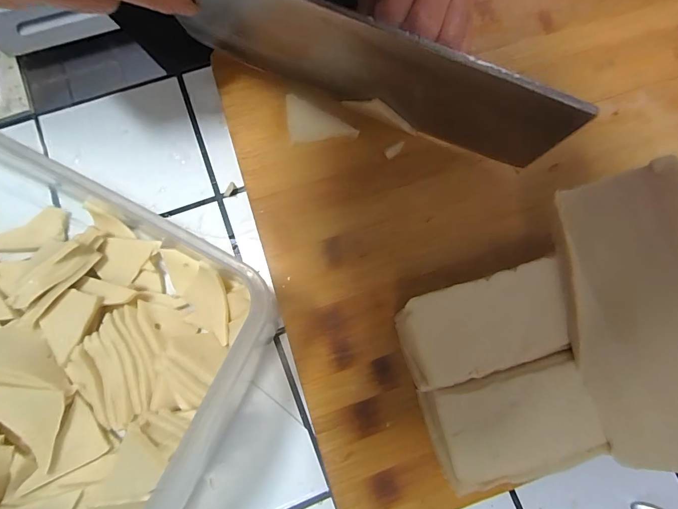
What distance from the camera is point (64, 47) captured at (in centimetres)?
115.2

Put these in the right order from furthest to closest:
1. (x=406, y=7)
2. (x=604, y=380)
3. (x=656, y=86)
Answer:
(x=656, y=86)
(x=406, y=7)
(x=604, y=380)

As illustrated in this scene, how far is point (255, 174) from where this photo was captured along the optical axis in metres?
0.24

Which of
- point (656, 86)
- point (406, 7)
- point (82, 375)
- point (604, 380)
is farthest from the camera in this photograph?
point (656, 86)

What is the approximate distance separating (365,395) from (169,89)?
252 millimetres

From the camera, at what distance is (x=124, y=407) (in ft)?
0.72

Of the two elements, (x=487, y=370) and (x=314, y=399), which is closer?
(x=487, y=370)

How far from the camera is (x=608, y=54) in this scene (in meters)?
0.24

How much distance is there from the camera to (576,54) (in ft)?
0.81

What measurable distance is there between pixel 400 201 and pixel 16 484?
0.856 feet

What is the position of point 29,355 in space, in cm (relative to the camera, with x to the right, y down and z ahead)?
(-16.7, 5.6, 21.2)

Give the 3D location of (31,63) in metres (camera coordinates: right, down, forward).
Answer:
(-0.859, -0.536, 1.144)

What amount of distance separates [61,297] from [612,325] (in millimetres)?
295

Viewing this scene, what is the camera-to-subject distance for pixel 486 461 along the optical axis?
15.2 cm

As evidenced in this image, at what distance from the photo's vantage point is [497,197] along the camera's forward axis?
0.744 feet

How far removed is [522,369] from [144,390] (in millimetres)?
208

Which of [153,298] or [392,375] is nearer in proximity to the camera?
[392,375]

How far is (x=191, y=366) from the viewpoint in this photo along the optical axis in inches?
8.25

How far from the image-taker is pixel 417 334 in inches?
6.69

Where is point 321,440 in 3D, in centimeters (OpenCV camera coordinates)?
(-0.9, 10.4, 19.9)

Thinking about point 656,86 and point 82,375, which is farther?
point 656,86

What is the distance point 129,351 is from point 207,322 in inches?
1.68

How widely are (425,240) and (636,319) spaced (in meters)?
0.11
